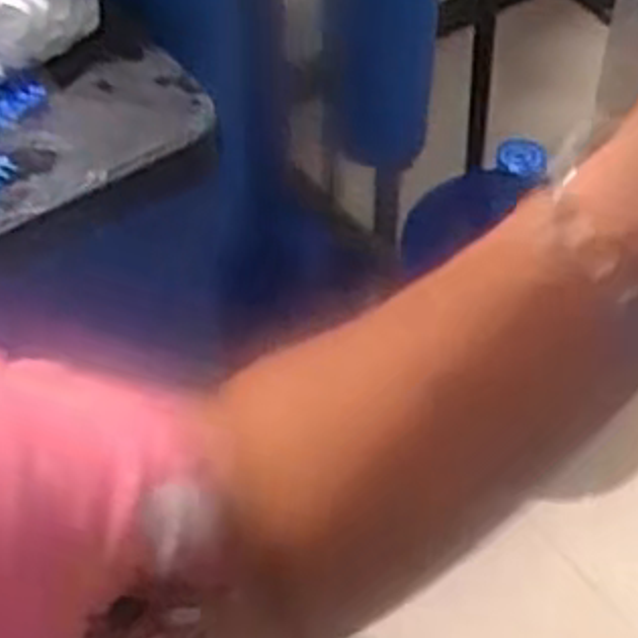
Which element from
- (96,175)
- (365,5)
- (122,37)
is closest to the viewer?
(96,175)

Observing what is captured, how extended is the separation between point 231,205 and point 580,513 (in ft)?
4.895

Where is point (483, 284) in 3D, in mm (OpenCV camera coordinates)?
(40, -8, 319)

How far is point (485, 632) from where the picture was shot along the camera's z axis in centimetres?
147.5

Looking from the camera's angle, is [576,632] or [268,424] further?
[576,632]

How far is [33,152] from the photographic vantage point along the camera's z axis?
99.7 cm

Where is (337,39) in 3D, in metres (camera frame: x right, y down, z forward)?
(0.026, -0.387, 1.828)

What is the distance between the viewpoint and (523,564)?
1499mm

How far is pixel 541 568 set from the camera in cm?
151.7

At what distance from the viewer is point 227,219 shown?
1506mm

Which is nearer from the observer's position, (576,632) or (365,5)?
(576,632)

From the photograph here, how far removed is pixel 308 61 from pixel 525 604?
33.93 inches

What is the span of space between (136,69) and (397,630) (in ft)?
2.468

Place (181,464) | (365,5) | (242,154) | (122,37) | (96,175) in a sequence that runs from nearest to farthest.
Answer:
(181,464) < (96,175) < (122,37) < (242,154) < (365,5)

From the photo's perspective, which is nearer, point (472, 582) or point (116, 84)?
point (116, 84)

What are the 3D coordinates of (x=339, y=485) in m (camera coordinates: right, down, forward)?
(0.006, 0.046, 0.361)

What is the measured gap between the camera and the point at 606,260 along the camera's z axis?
11.10 inches

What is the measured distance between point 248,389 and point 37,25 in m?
0.711

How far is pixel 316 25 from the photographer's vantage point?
1.833 m

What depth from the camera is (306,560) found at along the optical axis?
374 mm

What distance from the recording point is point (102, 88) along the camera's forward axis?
3.434 ft

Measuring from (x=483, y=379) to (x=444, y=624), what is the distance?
1.205 meters
